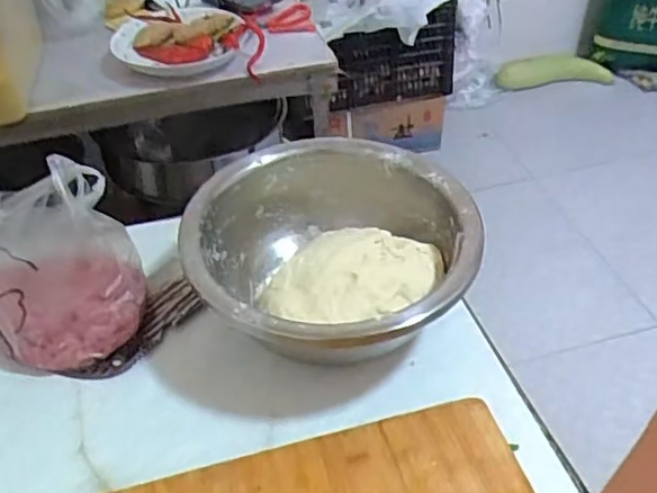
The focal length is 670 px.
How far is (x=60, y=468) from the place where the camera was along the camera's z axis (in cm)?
56.8

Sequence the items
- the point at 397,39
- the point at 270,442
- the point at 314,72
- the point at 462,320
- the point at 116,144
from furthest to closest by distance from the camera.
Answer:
1. the point at 397,39
2. the point at 116,144
3. the point at 314,72
4. the point at 462,320
5. the point at 270,442

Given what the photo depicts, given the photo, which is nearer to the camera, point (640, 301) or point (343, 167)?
point (343, 167)

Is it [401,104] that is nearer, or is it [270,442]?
[270,442]

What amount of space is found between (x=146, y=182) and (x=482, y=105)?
1.547 m

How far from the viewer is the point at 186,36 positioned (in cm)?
102.0

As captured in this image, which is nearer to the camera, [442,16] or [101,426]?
[101,426]

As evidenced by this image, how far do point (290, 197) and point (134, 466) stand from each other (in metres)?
0.325

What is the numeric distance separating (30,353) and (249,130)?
751 millimetres

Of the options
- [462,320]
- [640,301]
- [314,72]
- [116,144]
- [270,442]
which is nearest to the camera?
[270,442]

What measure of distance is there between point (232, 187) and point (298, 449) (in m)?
0.287

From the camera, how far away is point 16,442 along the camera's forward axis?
0.586 m

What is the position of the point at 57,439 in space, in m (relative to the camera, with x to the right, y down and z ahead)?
(-0.237, 0.169, 0.590)

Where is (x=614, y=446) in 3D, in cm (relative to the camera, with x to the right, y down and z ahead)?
(59.2, 41.3, 139.4)

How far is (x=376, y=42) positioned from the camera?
193.6 centimetres

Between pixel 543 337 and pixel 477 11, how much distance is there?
3.539ft

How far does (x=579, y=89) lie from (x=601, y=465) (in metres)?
1.528

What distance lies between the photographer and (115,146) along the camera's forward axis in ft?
3.718

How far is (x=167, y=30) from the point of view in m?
1.048

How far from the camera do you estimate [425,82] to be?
216.2 centimetres

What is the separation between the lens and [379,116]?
210.5 centimetres

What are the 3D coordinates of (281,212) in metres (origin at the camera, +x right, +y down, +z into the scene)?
(-0.052, -0.038, 0.753)

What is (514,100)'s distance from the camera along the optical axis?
244.1 cm
